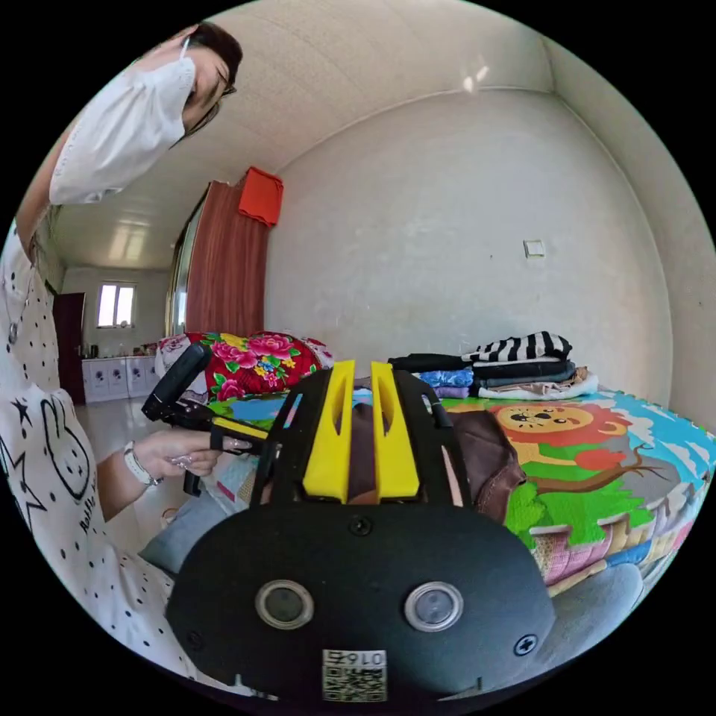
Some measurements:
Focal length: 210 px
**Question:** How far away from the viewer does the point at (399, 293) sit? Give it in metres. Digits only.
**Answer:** 1.581

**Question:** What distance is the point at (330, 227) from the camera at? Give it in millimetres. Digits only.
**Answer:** 1835

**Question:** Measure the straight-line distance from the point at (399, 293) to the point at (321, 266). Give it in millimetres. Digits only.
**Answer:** 878

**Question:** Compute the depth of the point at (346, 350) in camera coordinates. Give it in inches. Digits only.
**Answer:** 73.6

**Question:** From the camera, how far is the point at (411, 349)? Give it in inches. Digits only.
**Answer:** 62.1

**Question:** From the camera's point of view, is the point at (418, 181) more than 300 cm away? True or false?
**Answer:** false

